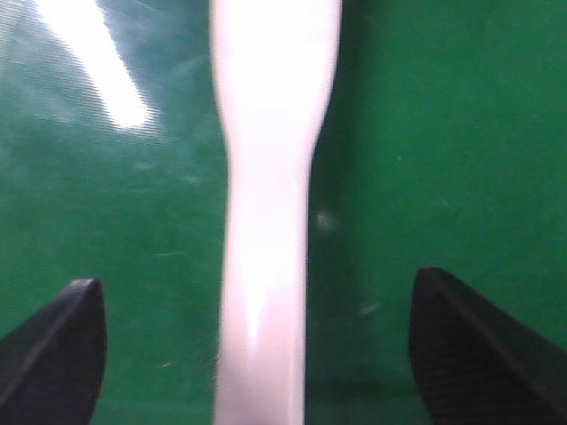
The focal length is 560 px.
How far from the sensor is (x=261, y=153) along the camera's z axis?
6.40 inches

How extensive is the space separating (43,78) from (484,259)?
0.190 metres

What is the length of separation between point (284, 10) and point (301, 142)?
0.039 m

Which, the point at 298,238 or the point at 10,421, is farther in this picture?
the point at 298,238

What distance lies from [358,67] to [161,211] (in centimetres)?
9.8

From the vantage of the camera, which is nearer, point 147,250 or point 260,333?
point 260,333

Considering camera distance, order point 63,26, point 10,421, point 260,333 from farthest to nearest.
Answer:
point 63,26
point 260,333
point 10,421

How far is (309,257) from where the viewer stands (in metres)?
0.233

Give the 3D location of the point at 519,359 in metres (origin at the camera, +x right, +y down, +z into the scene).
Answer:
(0.034, 0.021, 0.085)

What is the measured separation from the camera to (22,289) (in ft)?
0.759

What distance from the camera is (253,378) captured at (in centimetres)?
15.6

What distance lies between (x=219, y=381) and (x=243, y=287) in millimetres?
27

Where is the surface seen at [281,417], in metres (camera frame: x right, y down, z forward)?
(-0.001, 0.054, 0.156)

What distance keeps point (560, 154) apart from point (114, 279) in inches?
7.28

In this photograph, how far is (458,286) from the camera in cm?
11.1

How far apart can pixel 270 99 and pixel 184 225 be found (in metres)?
0.085

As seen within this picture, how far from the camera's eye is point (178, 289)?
0.766 feet

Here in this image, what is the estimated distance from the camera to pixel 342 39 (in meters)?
0.220

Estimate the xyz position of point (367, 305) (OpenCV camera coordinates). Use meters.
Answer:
(0.034, 0.038, 0.236)

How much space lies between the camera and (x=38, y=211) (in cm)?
22.6

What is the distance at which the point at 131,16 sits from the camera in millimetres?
215

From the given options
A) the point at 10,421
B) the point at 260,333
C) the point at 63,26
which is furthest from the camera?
the point at 63,26
